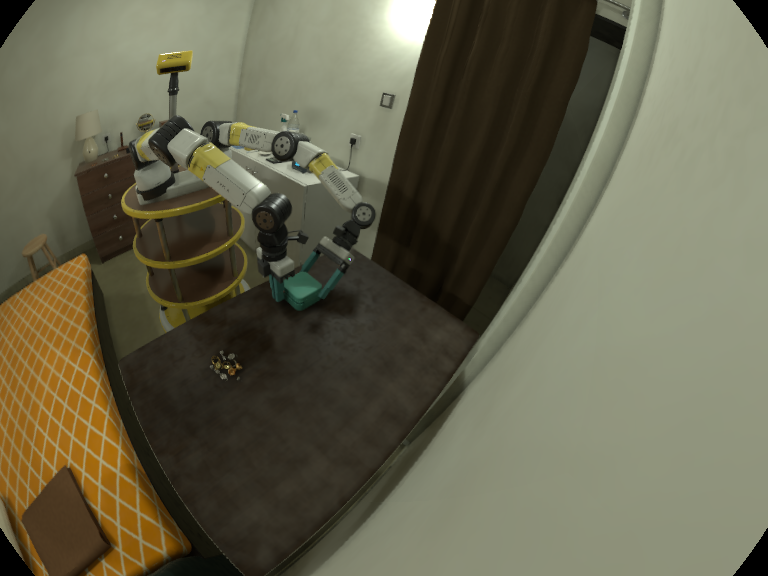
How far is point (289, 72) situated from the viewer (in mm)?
1537

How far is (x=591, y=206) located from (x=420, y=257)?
1111 mm

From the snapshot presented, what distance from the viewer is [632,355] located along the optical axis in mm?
95

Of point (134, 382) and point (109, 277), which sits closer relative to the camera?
point (134, 382)

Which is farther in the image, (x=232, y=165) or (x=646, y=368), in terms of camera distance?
(x=232, y=165)

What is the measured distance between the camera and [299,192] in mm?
1329

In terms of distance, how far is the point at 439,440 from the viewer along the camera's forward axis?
1.679ft

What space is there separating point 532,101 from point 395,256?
108.2cm

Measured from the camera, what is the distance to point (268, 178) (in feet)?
4.788

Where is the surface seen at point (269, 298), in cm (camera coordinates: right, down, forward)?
(-33.6, 3.1, 75.3)

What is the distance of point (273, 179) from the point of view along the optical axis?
4.695 feet

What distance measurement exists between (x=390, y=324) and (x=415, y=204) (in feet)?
2.630

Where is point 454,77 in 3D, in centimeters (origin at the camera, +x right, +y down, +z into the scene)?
(31.8, -95.0, 94.7)

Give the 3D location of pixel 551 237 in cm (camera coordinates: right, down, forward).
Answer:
(36.3, -10.9, 50.8)

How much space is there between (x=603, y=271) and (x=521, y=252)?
2.397 m

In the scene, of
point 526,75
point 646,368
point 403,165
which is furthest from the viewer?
point 403,165

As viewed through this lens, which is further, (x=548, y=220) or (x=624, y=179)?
(x=548, y=220)

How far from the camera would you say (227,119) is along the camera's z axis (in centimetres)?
211.6

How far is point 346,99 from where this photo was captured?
1388 millimetres

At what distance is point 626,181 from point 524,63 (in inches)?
39.74

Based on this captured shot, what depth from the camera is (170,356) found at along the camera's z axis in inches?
20.40

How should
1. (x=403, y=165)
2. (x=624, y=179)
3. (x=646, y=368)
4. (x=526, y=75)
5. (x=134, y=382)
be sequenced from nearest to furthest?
1. (x=646, y=368)
2. (x=624, y=179)
3. (x=134, y=382)
4. (x=526, y=75)
5. (x=403, y=165)

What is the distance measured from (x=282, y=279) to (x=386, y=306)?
1.118ft
